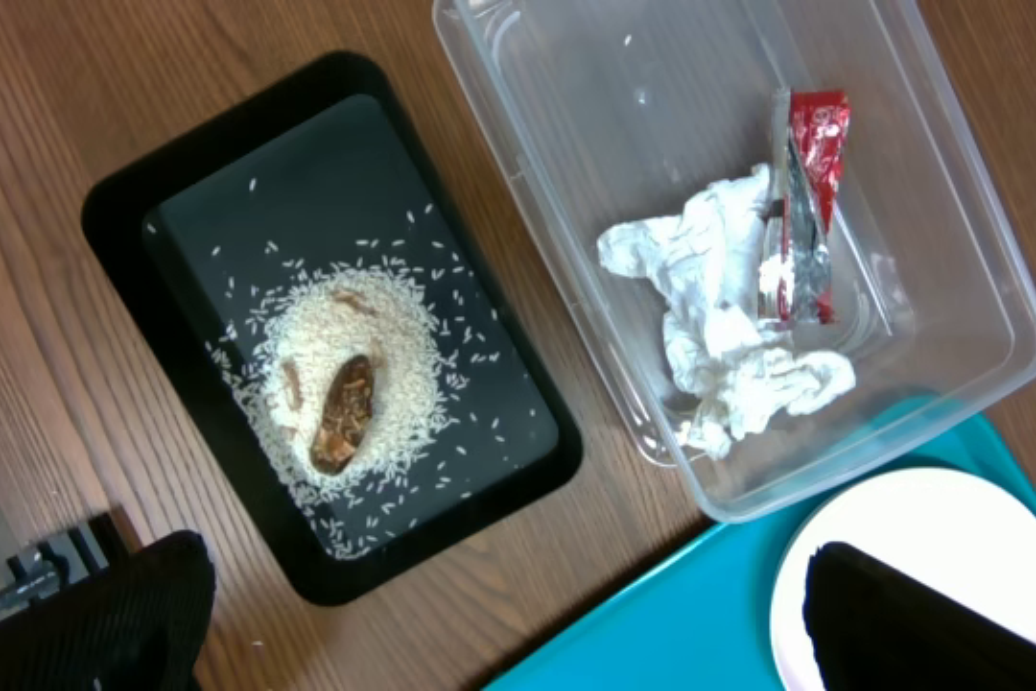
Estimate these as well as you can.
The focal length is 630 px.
Width of the black tray please.
[1] 40.4 cm
[2] 19.0 cm
[2]
How far from the camera would you say the black tray is?
[1] 140.6 cm
[2] 36.8 cm
[3] 72.0 cm
[4] 274.7 cm
[2]
wondering how long the black tray is
[1] 199.1 cm
[2] 103.8 cm
[3] 54.1 cm
[4] 28.2 cm
[4]
